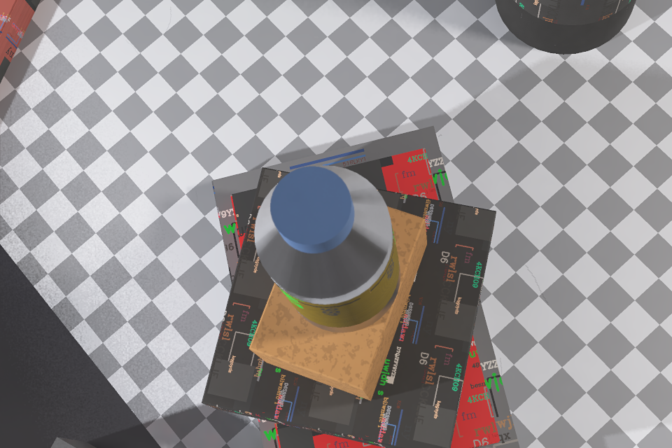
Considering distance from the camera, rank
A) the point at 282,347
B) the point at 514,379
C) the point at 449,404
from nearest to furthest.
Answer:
the point at 282,347, the point at 449,404, the point at 514,379

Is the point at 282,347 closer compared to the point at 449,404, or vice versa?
the point at 282,347

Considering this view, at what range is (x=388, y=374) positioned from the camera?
0.514 meters

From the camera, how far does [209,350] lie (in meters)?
0.599

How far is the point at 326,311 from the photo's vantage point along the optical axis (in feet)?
1.377

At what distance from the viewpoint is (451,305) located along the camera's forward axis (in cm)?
52.0

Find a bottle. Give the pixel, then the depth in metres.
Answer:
[330,247], 0.371 metres

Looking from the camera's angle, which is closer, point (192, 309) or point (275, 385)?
point (275, 385)

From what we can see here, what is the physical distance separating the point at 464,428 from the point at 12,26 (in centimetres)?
38.6

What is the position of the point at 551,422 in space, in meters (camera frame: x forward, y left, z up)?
(0.567, -0.122, -0.112)

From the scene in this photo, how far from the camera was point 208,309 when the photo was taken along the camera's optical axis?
0.606 metres

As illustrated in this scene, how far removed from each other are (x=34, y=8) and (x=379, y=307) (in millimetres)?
363

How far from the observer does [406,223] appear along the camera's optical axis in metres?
0.482

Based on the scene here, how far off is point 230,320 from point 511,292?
17.0 centimetres

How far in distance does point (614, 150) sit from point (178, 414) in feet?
1.001

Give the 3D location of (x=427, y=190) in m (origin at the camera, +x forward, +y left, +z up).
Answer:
(0.577, -0.053, 0.019)

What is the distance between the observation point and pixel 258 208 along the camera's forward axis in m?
0.546

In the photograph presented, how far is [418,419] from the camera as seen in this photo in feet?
1.661
